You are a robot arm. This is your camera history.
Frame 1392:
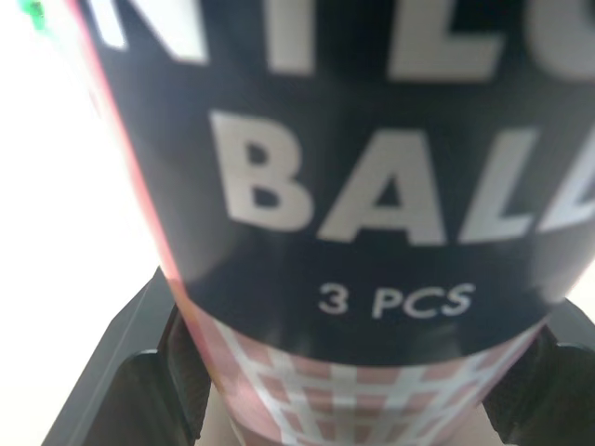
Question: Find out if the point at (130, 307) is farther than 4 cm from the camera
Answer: yes

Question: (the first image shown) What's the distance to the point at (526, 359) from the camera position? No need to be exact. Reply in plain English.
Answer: The estimated depth of the point at (526, 359) from the camera is 6 cm.

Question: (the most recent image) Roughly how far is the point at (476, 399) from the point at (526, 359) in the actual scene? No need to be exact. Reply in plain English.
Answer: The point at (476, 399) and the point at (526, 359) sit about 1 cm from each other.

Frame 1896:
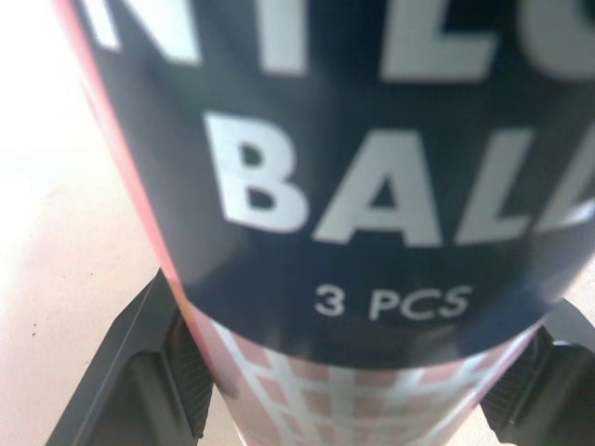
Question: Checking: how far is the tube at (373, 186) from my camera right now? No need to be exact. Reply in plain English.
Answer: From the lens, the tube at (373, 186) is about 5 cm away.

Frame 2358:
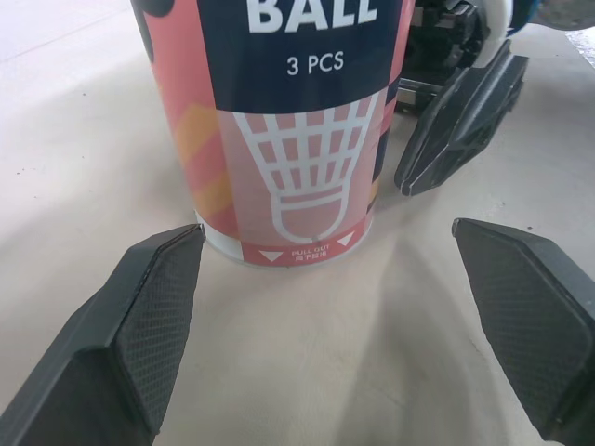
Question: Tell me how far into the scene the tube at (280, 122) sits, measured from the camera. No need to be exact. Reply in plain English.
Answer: Along the camera's viewing axis, the tube at (280, 122) is 8 cm out.

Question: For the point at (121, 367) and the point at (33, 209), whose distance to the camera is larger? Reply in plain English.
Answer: From the camera's viewpoint, the farther of the point at (121, 367) and the point at (33, 209) is the point at (33, 209).

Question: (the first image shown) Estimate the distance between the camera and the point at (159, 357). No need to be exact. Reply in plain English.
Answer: Looking through the camera, the point at (159, 357) is about 6 cm away.

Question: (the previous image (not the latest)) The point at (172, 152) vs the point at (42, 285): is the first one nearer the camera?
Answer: yes

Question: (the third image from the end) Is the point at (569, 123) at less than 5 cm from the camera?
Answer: yes

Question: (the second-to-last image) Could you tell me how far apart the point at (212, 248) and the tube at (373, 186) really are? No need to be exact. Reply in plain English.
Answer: The actual distance between the point at (212, 248) and the tube at (373, 186) is close to 3 cm.

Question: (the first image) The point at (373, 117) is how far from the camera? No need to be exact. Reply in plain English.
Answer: The camera is separated from the point at (373, 117) by 3 cm.

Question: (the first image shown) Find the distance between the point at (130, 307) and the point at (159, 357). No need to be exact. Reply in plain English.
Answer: The vector from the point at (130, 307) to the point at (159, 357) has a length of 1 cm.

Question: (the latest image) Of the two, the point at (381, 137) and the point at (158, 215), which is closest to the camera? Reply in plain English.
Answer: Of the point at (381, 137) and the point at (158, 215), the shallower in depth is the point at (381, 137).

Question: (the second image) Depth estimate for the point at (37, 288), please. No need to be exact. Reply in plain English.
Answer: The distance between the camera and the point at (37, 288) comes out to 12 cm.

